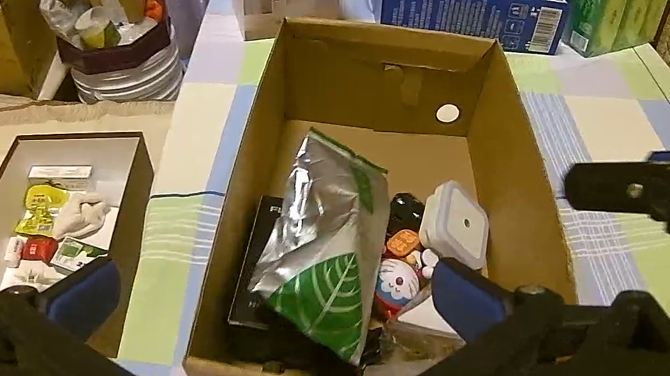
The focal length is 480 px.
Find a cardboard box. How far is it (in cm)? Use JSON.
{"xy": [372, 86], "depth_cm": 47.0}
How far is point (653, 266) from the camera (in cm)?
36.4
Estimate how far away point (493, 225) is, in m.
0.382
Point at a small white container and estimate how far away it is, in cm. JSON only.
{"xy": [454, 224], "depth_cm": 36.1}
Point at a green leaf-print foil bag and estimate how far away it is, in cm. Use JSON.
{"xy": [316, 270], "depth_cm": 27.4}
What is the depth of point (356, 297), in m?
0.268
